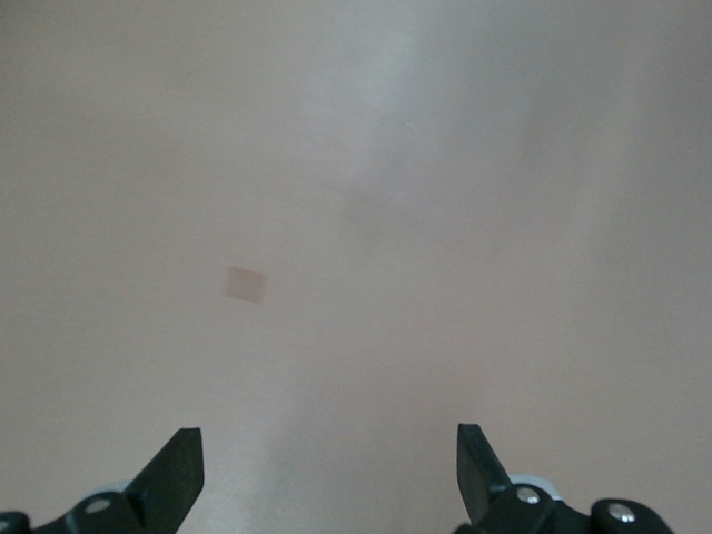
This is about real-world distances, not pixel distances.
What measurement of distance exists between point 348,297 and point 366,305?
1.5 cm

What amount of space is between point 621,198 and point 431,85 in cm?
16.9

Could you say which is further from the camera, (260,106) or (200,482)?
(260,106)

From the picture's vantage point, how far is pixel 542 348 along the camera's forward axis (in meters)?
0.324

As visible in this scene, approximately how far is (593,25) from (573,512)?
357 mm

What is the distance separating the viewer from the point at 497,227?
1.070ft

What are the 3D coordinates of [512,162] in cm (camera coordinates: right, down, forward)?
(11.6, -8.3, 32.7)

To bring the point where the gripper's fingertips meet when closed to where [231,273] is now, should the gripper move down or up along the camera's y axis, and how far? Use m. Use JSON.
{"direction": "up", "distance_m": 0.061}

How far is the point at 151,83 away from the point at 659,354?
439 mm

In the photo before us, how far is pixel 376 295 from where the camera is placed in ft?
1.069

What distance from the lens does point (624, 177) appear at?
32.6 centimetres

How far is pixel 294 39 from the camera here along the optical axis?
330 mm

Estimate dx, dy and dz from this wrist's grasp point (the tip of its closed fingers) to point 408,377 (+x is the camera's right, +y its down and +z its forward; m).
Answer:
(0.048, 0.017, 0.160)

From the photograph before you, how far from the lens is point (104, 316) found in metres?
0.327

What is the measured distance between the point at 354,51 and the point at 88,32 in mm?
206

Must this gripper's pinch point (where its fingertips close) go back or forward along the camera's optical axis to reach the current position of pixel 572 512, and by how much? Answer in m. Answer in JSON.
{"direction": "back", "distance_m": 0.059}

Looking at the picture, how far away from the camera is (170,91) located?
32.9cm

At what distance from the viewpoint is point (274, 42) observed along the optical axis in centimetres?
33.0

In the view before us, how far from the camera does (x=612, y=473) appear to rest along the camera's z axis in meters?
0.323

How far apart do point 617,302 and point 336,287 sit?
0.701 ft

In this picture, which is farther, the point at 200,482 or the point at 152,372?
the point at 152,372

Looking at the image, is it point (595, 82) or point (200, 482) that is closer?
point (200, 482)

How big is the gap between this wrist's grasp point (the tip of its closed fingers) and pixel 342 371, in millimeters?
161

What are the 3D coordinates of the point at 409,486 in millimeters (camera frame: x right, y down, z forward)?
(38, 162, 323)

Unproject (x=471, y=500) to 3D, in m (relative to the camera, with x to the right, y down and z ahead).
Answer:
(0.034, 0.069, 0.130)
